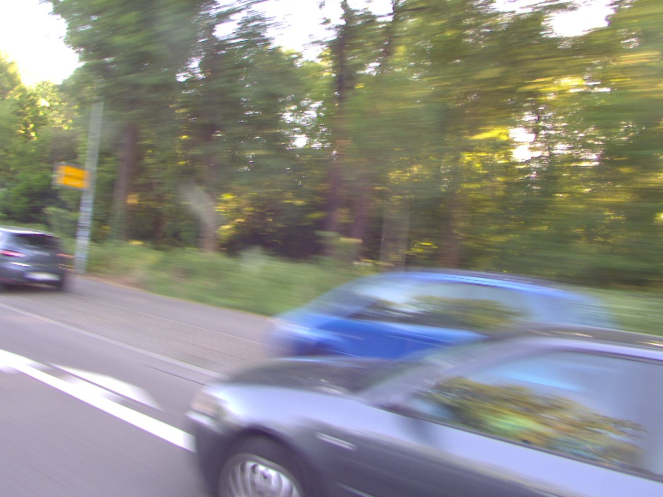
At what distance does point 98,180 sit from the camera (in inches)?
733

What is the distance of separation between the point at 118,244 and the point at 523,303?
53.6 ft

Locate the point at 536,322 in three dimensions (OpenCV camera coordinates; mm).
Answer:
(1990, 698, 4544)

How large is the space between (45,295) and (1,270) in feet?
3.84

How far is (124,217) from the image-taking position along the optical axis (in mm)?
17919

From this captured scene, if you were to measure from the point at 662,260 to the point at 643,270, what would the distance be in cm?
54

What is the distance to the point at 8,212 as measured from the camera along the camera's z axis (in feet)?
63.0

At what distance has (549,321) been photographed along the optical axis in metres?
4.49

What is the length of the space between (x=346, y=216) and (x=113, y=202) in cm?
1054

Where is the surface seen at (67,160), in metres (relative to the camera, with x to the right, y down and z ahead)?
(-20.34, -6.58, 34.23)

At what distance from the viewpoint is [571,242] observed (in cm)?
1197

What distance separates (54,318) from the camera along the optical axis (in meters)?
7.99

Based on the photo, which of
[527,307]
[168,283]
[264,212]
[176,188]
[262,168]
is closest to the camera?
[527,307]

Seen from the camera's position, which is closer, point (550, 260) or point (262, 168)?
point (550, 260)

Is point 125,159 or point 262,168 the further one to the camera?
point 125,159

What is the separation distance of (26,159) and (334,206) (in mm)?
22486

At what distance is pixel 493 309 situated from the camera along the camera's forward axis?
4711 mm

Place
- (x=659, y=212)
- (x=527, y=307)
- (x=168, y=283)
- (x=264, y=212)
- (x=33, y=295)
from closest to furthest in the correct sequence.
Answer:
(x=527, y=307) < (x=33, y=295) < (x=659, y=212) < (x=168, y=283) < (x=264, y=212)

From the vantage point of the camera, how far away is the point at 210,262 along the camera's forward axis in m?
14.9

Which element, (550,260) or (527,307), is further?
(550,260)

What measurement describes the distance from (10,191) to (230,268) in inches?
587

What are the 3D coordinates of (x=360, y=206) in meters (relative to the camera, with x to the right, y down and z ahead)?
(1.04, -1.50, 17.17)

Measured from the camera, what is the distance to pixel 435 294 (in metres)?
4.87
